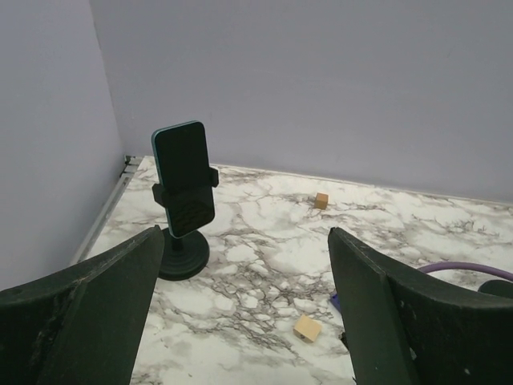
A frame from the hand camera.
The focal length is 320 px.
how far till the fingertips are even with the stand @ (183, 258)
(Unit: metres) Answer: 0.184 metres
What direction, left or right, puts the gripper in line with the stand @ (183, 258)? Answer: left
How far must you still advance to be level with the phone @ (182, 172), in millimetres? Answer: 194 millimetres
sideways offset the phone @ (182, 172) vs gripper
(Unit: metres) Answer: 0.089 metres left
